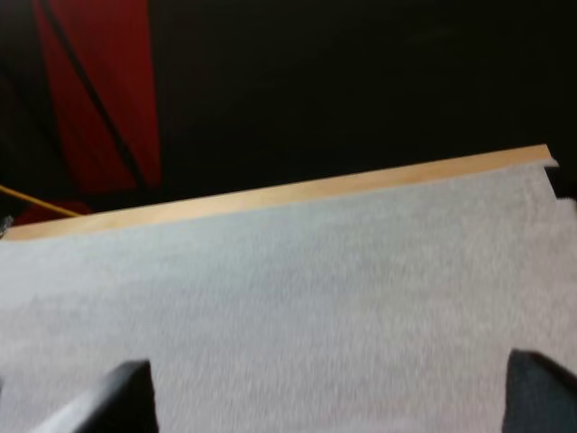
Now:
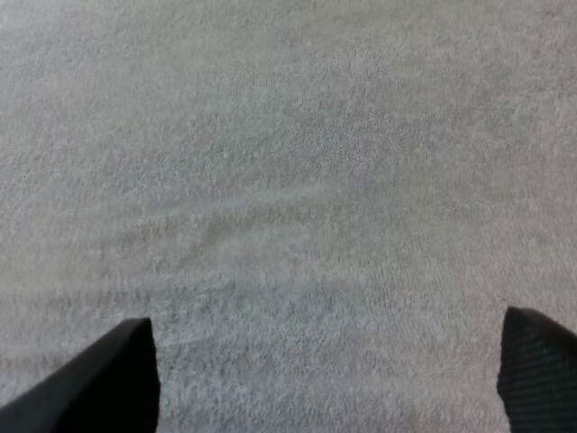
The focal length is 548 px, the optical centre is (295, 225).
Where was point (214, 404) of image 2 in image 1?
out of view
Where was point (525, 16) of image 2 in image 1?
[540, 276]
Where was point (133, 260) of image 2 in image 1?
out of view
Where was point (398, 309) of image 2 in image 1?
out of view
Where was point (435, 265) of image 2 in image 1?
out of view
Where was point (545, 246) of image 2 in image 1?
out of view
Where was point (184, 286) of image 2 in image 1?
out of view
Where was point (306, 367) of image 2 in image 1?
out of view
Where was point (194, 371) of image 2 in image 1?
out of view
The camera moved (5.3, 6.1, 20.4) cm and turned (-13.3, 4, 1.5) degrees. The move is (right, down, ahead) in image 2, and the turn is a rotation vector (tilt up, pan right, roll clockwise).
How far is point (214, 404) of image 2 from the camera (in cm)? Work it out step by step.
Match in image 1: out of view, so can't triangulate
Depth by eye ≈ 28.6 cm
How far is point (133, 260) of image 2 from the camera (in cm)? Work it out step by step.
Match in image 1: out of view, so can't triangulate
Depth by eye ≈ 36.0 cm
